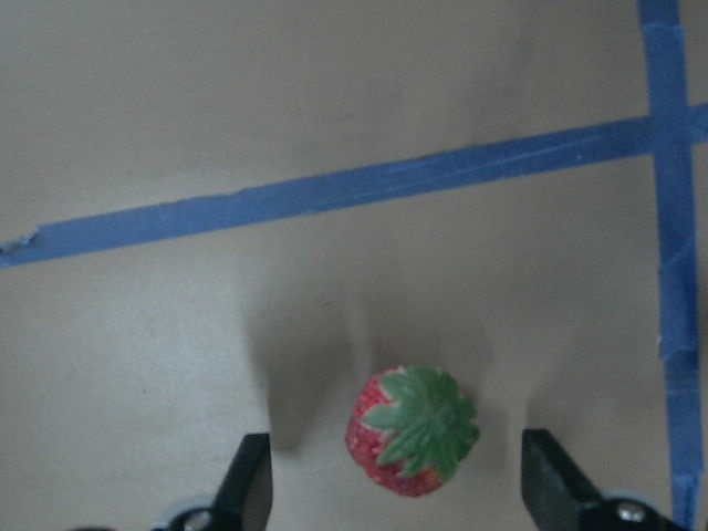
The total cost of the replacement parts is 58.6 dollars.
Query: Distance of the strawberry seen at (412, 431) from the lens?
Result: Along the camera's viewing axis, the strawberry seen at (412, 431) is 12.2 cm out.
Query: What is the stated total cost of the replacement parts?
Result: The stated total cost of the replacement parts is 58.6 dollars.
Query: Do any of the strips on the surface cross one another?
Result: Yes, they do.
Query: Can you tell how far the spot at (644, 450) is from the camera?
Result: From the lens, the spot at (644, 450) is about 15.4 cm away.
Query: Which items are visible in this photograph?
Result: A strawberry, strips of tape and two dark gripper fingers are visible on or above a plain surface.
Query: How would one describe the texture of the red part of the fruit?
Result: The red part has a bumpy, seed-dotted texture.
